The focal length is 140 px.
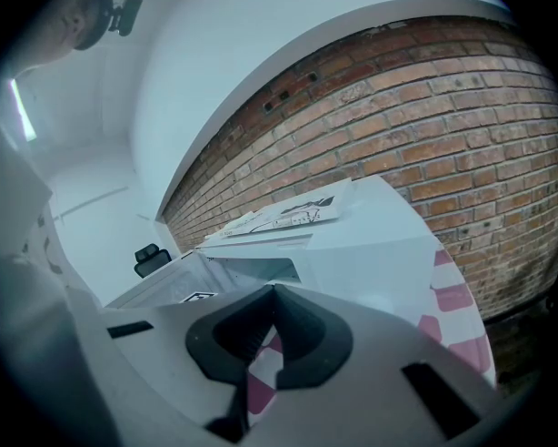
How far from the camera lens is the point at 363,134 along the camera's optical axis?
0.327 m

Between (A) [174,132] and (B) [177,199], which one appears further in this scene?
(B) [177,199]

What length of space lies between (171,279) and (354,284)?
386 millimetres

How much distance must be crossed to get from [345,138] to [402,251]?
1.376ft

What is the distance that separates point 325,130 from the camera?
0.376m

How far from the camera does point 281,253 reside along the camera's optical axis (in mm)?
175

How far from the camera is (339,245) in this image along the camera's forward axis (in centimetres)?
9.8

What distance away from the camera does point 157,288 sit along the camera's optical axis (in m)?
0.251

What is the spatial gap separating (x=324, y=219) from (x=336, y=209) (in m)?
0.015

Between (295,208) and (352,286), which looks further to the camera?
(295,208)

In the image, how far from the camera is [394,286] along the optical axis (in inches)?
3.22

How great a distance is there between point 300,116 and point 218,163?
50.3 cm

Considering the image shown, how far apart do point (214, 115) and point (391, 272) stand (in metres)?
0.647

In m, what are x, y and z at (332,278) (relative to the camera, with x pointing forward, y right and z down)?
(0.110, 0.046, 0.047)

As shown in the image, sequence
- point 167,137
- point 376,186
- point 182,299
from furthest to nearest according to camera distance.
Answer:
point 167,137 > point 182,299 > point 376,186

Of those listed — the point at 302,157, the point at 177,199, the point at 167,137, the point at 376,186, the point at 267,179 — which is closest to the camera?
the point at 376,186

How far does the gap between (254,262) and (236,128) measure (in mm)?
580

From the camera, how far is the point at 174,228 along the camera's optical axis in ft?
5.503

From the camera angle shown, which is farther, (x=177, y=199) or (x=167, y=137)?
(x=177, y=199)

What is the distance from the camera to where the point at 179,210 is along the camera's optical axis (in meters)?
1.266

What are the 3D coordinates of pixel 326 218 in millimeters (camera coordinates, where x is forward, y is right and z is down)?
(133, 48, -4)

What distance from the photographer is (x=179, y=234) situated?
5.251ft

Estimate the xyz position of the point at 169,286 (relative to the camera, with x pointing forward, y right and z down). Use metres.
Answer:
(0.273, -0.271, 0.160)
